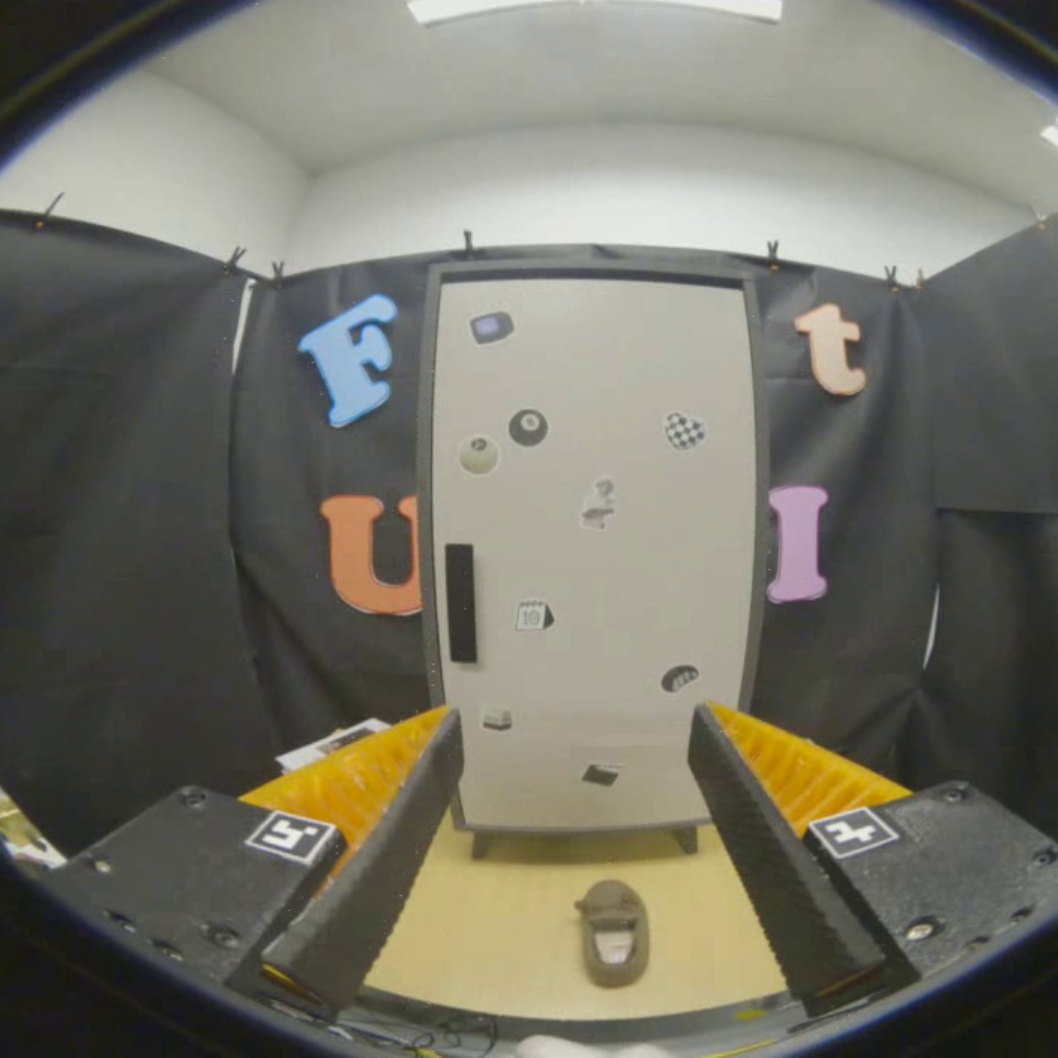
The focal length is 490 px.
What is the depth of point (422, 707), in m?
1.094
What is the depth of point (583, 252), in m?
1.068
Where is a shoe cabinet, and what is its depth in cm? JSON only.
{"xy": [595, 548], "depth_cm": 52.9}
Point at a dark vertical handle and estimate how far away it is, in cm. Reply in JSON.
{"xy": [459, 604], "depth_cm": 52.9}
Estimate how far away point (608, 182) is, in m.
1.100
